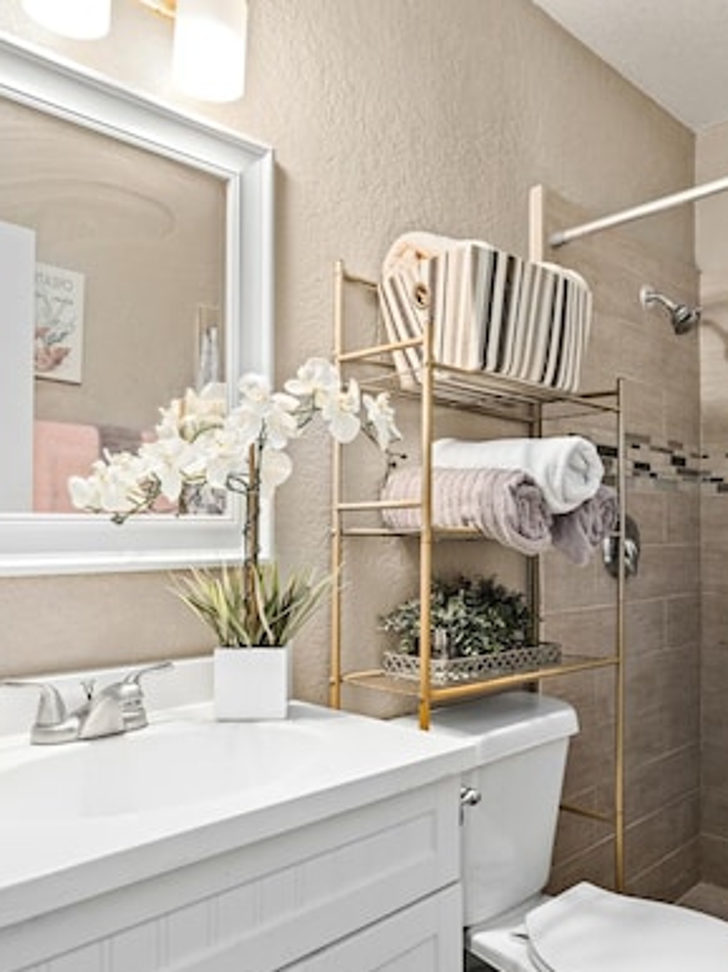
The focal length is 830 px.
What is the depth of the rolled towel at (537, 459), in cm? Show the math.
Edges: (433, 467), (603, 463)
Real size ≈ 29.5 cm
Apparent size = √((603 − 433)² + (467 − 463)²) = 170 px
Distance = focal length × real size ÷ apparent size = 830 × 29.5 ÷ 170 = 144.0 cm
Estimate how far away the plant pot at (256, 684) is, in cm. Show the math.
Edges: (212, 684), (290, 684)
Real size ≈ 12.0 cm
Apparent size = 290 − 212 = 78 px
Distance = focal length × real size ÷ apparent size = 830 × 12.0 ÷ 78 = 127.7 cm
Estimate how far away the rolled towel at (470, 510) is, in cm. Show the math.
Edges: (382, 487), (553, 521)
Real size ≈ 29.7 cm
Apparent size = √((553 − 382)² + (521 − 487)²) = 174 px
Distance = focal length × real size ÷ apparent size = 830 × 29.7 ÷ 174 = 141.7 cm
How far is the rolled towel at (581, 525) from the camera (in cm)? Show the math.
Edges: (614, 489), (572, 563)
Real size ≈ 15.6 cm
Apparent size = √((614 − 572)² + (563 − 489)²) = 85 px
Distance = focal length × real size ÷ apparent size = 830 × 15.6 ÷ 85 = 152.3 cm
